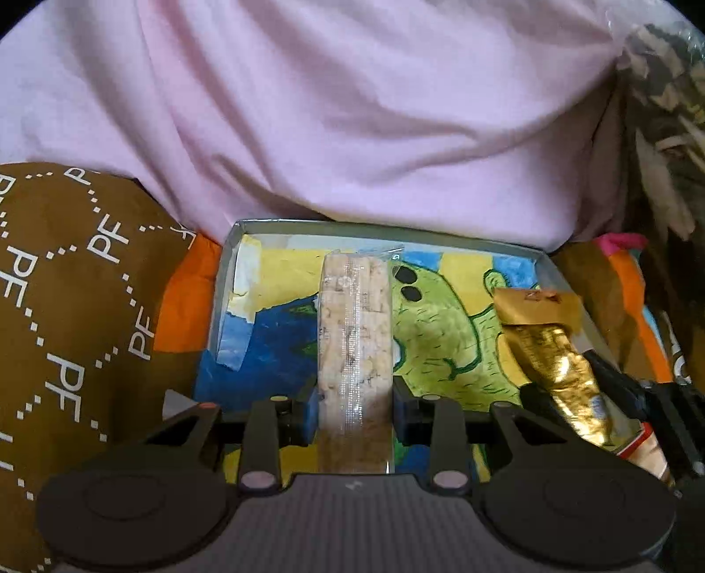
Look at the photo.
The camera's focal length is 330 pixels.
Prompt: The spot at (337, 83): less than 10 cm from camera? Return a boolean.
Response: False

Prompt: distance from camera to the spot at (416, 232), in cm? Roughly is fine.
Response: Approximately 31 cm.

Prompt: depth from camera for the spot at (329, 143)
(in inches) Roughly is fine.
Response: Approximately 10 in.

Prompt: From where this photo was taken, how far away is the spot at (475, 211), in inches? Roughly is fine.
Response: The depth is 12 in.

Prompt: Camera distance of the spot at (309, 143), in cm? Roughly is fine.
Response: Looks like 24 cm.

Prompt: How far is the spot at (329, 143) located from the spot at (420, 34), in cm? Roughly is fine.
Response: About 14 cm apart.

